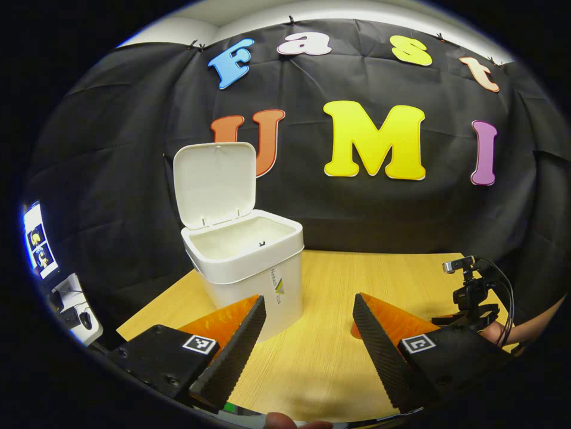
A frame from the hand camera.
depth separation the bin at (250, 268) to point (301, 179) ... 36.4cm
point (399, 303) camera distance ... 39.9cm
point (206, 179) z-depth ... 36.8cm
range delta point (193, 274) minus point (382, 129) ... 12.1cm
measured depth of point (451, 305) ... 32.4cm
